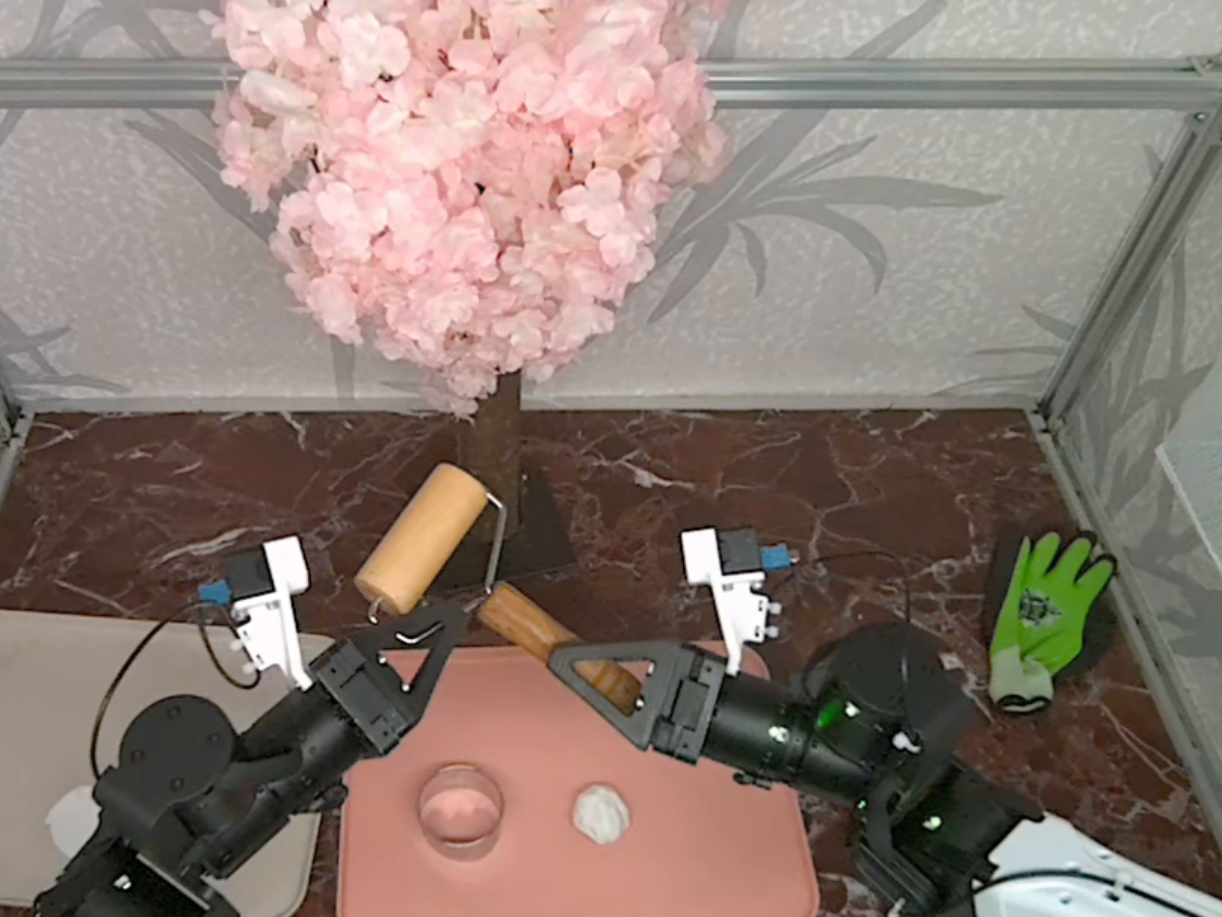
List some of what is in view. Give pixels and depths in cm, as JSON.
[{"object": "white dough ball", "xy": [600, 815], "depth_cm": 89.9}, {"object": "artificial cherry blossom tree", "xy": [465, 135], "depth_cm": 64.4}, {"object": "round metal cutter ring", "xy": [459, 804], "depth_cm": 92.7}]
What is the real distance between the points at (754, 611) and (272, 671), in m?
0.290
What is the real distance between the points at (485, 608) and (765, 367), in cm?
67.0
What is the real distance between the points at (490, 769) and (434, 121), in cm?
52.7
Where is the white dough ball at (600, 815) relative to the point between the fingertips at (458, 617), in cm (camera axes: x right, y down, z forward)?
11.0, 18.2, 20.9
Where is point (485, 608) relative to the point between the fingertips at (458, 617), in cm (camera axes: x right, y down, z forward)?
1.7, -0.6, 0.1
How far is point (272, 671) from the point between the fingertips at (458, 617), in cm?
11.8
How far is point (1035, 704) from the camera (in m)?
0.987
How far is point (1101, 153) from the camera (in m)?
1.042
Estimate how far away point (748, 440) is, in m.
1.213
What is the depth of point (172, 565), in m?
1.101
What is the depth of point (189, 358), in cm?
122.9
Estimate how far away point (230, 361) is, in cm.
122.6
